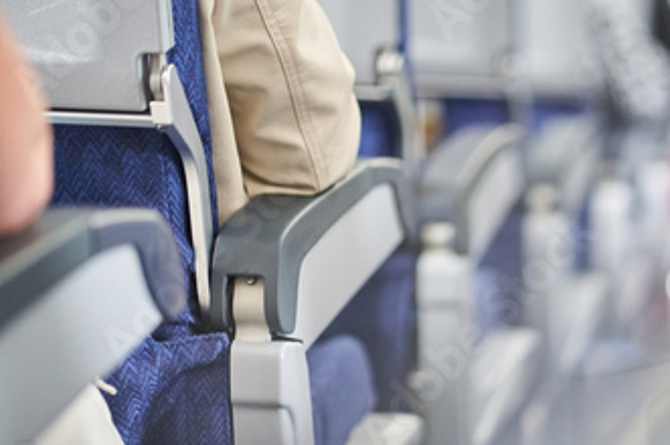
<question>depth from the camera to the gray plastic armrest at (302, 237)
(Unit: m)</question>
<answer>2.26 m</answer>
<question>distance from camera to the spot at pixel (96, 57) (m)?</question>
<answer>2.11 m</answer>
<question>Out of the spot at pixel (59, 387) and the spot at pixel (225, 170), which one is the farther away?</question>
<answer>The spot at pixel (225, 170)</answer>
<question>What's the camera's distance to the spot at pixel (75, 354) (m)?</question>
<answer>1.85 m</answer>
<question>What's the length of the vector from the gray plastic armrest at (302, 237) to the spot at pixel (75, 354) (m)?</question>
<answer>0.47 m</answer>
